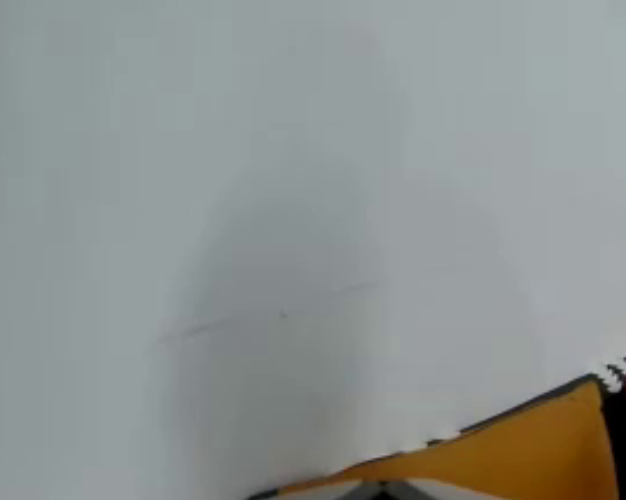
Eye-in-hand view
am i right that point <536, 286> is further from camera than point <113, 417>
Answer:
Yes
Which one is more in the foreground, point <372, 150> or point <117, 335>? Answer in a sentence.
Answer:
Between point <117, 335> and point <372, 150>, the nearer to the camera turns out to be point <117, 335>.
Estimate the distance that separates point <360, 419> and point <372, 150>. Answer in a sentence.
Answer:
Point <360, 419> and point <372, 150> are 16.9 inches apart.
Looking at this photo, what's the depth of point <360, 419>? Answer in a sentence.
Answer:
Along the camera's viewing axis, point <360, 419> is 20.3 inches out.
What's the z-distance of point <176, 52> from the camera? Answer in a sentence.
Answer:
From the look of it, point <176, 52> is 19.5 inches from the camera.
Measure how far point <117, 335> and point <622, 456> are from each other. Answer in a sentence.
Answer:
As the crow flies, point <117, 335> to point <622, 456> is 37.5 inches.
